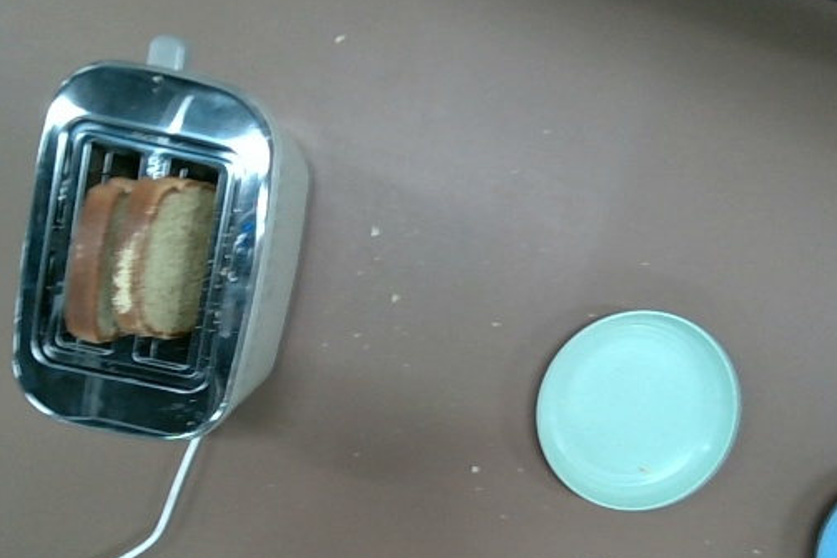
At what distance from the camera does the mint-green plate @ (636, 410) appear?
About 63.7 cm.
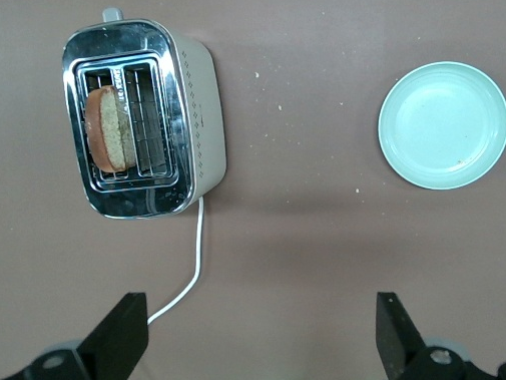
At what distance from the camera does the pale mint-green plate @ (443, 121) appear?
About 61.2 cm.
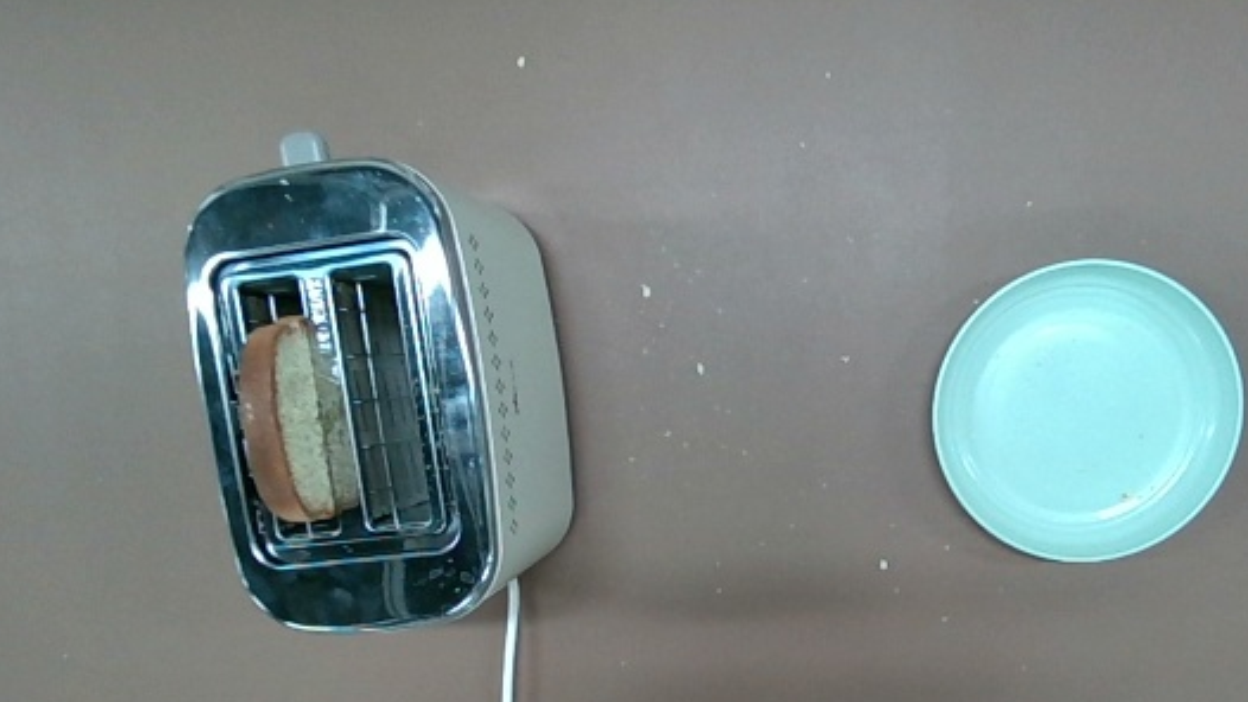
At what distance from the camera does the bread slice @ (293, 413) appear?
About 44.8 cm.
